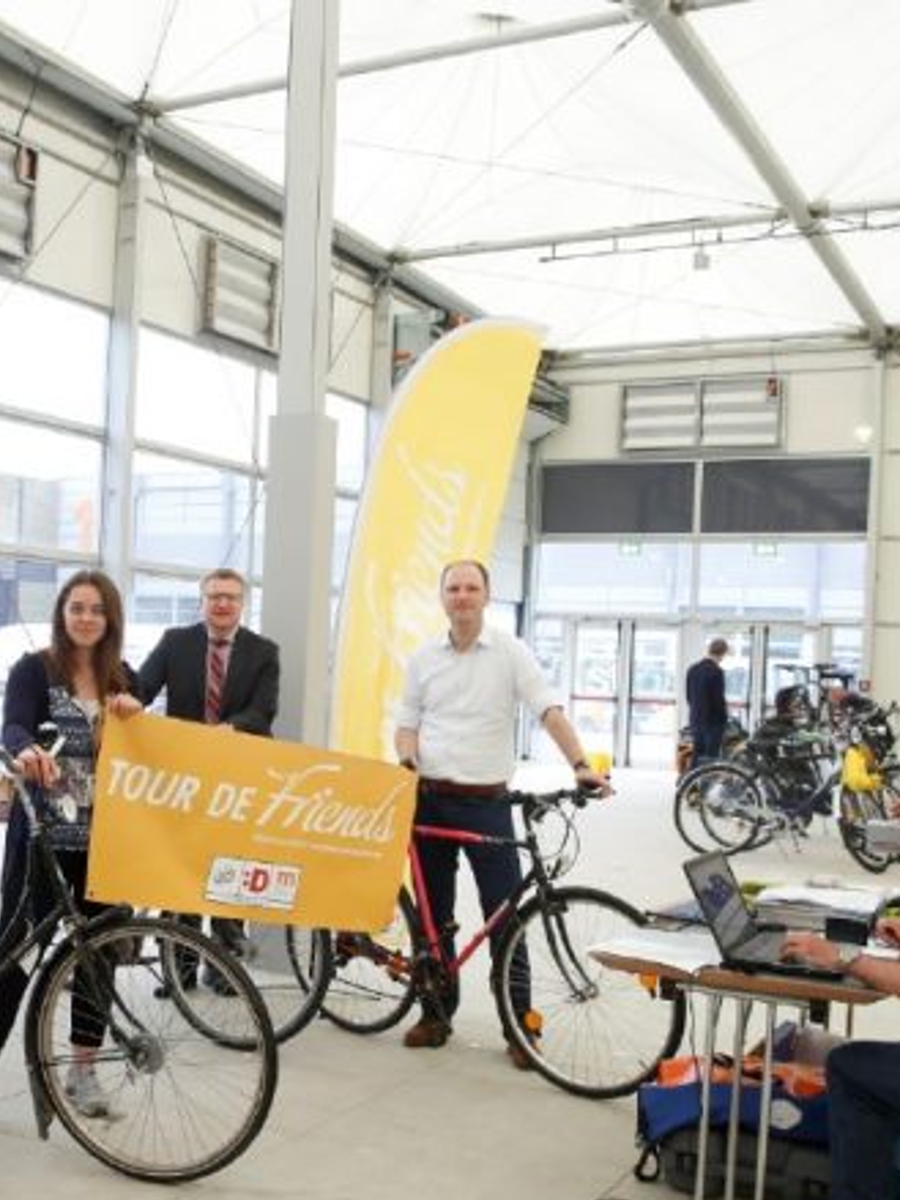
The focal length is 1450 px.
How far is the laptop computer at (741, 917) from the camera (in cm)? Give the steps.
Endpoints: (693, 856), (837, 981)
Physical size ≈ 39.8 cm
Size in pixels = sqrt((837 - 693)^2 + (981 - 856)^2) = 191 px
Distance = focal length * physical size / size in pixels = 1450 * 39.8 / 191 = 302.1 cm
